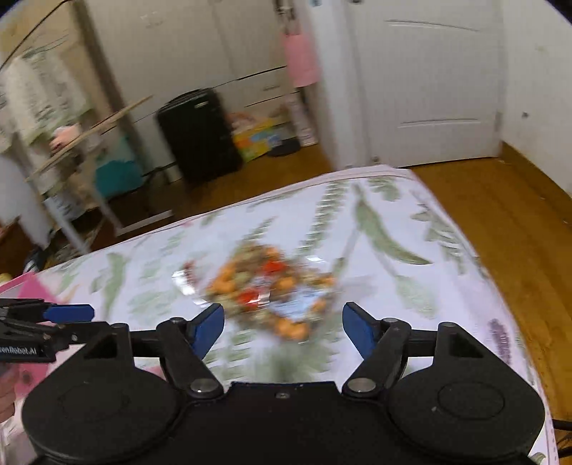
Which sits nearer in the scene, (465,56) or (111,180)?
(465,56)

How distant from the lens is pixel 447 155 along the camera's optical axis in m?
1.097

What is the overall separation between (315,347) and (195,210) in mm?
1240

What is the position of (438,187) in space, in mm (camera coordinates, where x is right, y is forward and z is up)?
(702, 1018, 273)

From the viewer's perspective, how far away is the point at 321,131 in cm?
131.8

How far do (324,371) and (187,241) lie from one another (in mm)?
282

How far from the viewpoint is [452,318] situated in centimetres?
18.6

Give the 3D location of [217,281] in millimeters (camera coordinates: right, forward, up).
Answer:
(-67, 274, -34)

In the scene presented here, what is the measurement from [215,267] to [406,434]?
30.6 centimetres

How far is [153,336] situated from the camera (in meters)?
0.083

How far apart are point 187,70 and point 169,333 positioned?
1644mm

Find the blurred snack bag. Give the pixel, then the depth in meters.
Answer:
(271, 289), 0.244 meters

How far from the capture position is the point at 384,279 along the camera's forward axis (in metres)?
0.236

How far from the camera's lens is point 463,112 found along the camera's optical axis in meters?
0.932

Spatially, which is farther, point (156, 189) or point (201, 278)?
point (156, 189)

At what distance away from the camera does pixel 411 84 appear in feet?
2.868

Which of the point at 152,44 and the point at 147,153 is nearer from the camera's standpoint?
the point at 152,44

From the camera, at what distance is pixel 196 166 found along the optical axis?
1.439 metres
